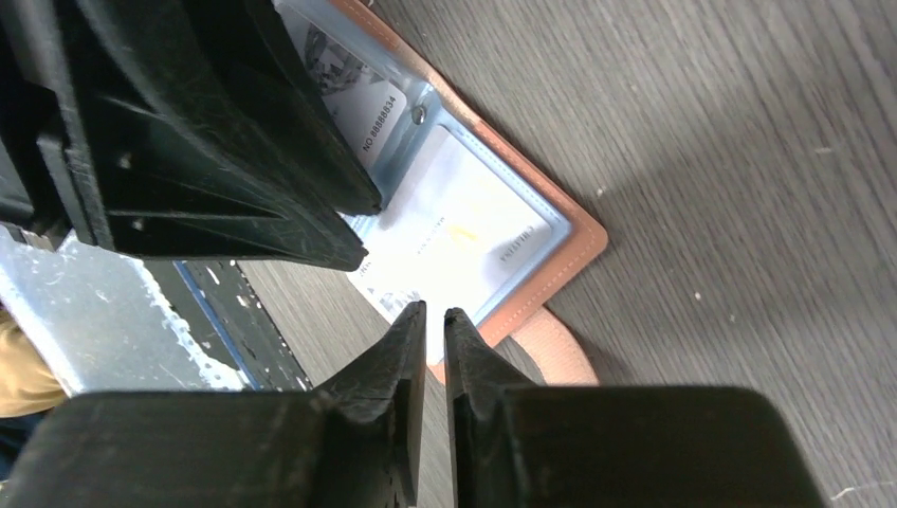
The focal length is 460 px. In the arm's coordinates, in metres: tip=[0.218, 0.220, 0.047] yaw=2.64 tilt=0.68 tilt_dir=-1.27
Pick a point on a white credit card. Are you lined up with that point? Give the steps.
White credit card: at (456, 235)
Going straight down, the gripper lands at: (471, 281)
Gap right in the picture ≈ -0.007 m
Gap up in the picture ≈ 0.017 m
Picture right, in the arm's axes = (cos(yaw), sin(yaw)) = (cos(2.64), sin(2.64)) = (-0.877, 0.481)
Picture up, in the arm's axes = (-sin(yaw), cos(yaw)) = (-0.481, -0.877)
Move = gap right × picture right + gap up × picture up = -0.007 × (-0.877, 0.481) + 0.017 × (-0.481, -0.877) = (-0.002, -0.018) m
Goal = tip + move = (0.218, 0.220) + (-0.002, -0.018) = (0.216, 0.202) m
Distance to move = √((-0.002)² + (-0.018)²) = 0.018 m
Lined up (within 0.02 m)? 0.018 < 0.02, so yes
